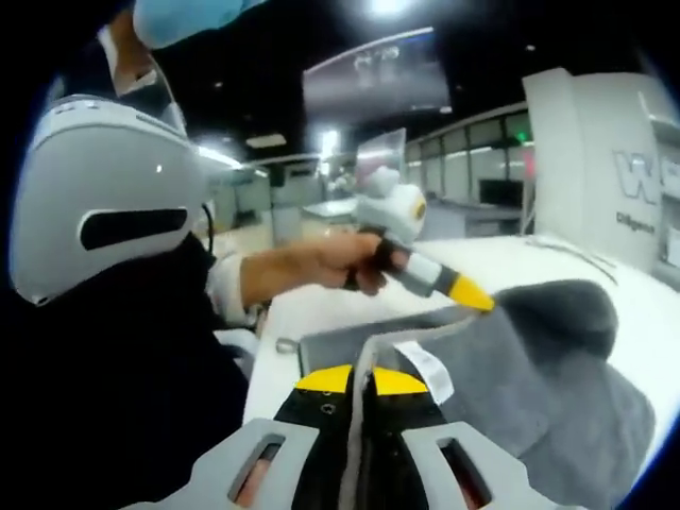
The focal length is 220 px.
Looking through the camera, the pale towel at (531, 361) is about fourteen centimetres away.
The direct distance between the point at (442, 247) and the pale towel at (531, 361) works out to fifty-six centimetres.
From the lens, the point at (417, 102) is about fifty-five centimetres away.
The range from the camera to the point at (386, 329) is twenty-eight centimetres.
Straight-line distance, the point at (379, 392) to the point at (243, 342): forty-two centimetres.
The depth of the point at (270, 267) is twenty-eight centimetres.
The point at (270, 267) lies at a distance from the point at (386, 329) of about seventeen centimetres.
The point at (351, 72) lies at a distance from the point at (417, 102) of about thirty-one centimetres.
